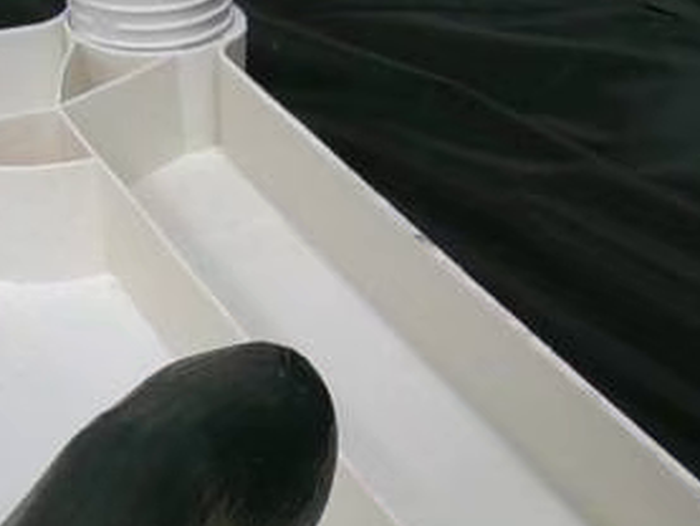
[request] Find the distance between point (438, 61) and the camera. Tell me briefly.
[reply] 0.435 metres.
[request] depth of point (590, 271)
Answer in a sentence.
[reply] It's 0.312 metres away.
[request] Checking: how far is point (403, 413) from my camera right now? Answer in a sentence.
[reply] I'd estimate 0.258 metres.
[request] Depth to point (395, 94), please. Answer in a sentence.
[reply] It's about 0.408 metres away.
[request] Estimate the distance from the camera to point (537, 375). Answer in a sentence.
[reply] I'd estimate 0.234 metres.
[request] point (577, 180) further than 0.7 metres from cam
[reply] no
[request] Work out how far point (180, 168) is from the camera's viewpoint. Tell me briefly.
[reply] Roughly 0.342 metres.
